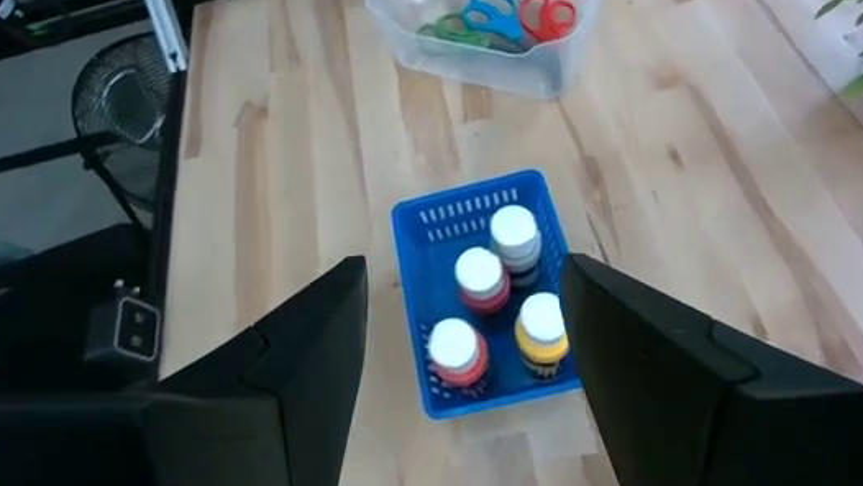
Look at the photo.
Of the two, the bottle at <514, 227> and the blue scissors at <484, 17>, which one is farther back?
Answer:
The farther one is the blue scissors.
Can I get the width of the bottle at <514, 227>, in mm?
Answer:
30 millimeters or so.
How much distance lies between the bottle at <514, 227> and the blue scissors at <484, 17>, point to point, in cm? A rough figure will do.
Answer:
30 centimeters or so.
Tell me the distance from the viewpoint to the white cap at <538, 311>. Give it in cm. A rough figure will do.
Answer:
29 centimeters, roughly.
